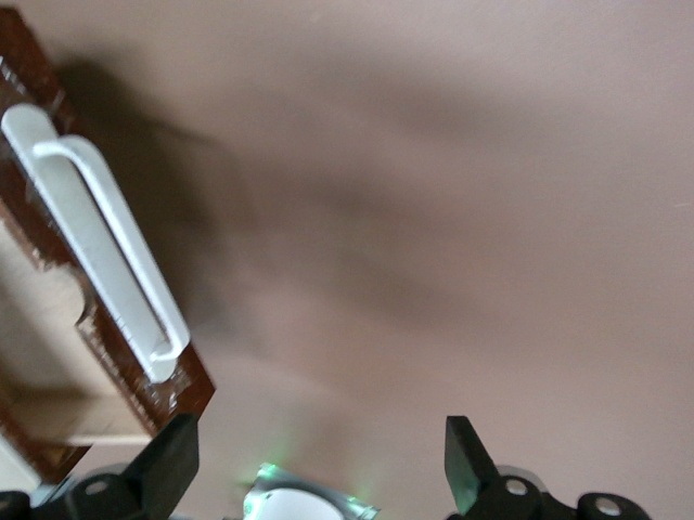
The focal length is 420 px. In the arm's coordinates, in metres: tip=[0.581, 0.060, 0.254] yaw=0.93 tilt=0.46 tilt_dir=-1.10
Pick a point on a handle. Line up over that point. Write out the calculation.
Handle: pixel (103, 256)
Going straight down, the gripper lands at: (396, 169)
Offset right in the picture ≈ -0.196 m
Offset up in the picture ≈ -0.026 m
Picture right, in the arm's axes = (cos(yaw), sin(yaw)) = (cos(0.93), sin(0.93)) = (0.598, 0.802)
Picture up, in the arm's axes = (-sin(yaw), cos(yaw)) = (-0.802, 0.598)
Move = offset right × picture right + offset up × picture up = -0.196 × (0.598, 0.802) + (-0.026) × (-0.802, 0.598) = (-0.096, -0.173) m
Target = tip + move = (0.581, 0.060) + (-0.096, -0.173) = (0.485, -0.113) m
Distance to move = √((-0.096)² + (-0.173)²) = 0.198 m
Lined up before the move (within 0.02 m)? 0.198 ≥ 0.02, so no
